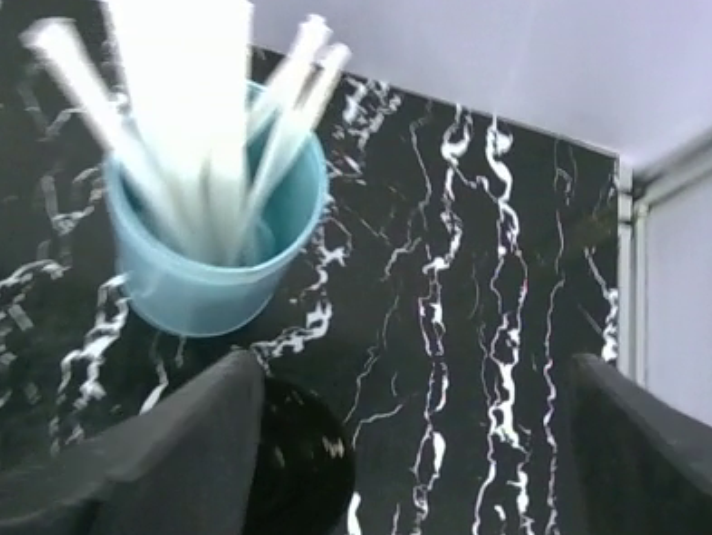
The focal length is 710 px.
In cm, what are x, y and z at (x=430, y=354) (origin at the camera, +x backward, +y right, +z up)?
(-52.6, 5.6, -6.5)

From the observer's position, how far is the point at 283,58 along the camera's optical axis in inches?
22.20

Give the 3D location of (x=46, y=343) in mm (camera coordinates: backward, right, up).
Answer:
(-460, -193, -48)

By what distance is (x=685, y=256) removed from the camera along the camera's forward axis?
1.937ft

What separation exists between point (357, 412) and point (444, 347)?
3.29 inches

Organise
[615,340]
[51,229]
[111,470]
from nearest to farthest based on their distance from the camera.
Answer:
[111,470] → [51,229] → [615,340]

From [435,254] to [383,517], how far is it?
198 mm

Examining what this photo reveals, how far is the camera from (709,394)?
52.9 centimetres

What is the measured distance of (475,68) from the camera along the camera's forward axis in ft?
1.783

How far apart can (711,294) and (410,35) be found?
315mm

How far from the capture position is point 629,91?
541mm

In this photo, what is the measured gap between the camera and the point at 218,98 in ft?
1.180

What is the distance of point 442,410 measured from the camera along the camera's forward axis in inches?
20.29

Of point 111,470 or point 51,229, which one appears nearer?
point 111,470

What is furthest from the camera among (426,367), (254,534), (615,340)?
(615,340)

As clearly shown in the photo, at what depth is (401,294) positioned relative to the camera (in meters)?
0.533

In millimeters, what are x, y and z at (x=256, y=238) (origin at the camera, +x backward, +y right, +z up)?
(-424, -58, 17)

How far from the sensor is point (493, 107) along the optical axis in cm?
59.1

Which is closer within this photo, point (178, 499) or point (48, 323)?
point (178, 499)

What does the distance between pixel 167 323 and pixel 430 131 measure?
10.20 inches

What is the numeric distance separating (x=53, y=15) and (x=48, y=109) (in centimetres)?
7.4

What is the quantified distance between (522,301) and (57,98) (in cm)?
37.1

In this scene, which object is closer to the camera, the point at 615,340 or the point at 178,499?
the point at 178,499
